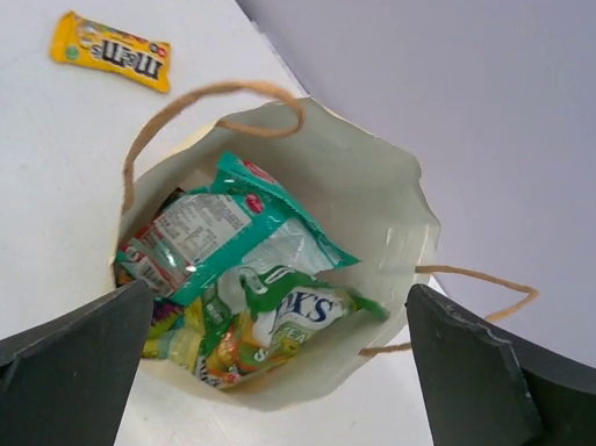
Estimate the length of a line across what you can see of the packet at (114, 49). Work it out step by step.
Physical size ~ 5.2 cm
Opposite edges: (108, 71), (120, 30)
Apparent size = sqrt((120 - 108)**2 + (71 - 30)**2) = 43 px
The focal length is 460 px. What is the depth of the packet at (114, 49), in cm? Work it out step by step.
Distance from the camera = focal length * physical size / apparent size = 460 * 5.2 / 43 = 55.6 cm
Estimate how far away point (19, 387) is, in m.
0.080
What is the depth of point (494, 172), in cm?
48.7
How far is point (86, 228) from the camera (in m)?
0.481
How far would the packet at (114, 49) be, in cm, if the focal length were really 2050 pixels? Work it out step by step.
Distance from the camera = focal length * physical size / apparent size = 2050 * 5.2 / 43 = 247.9 cm
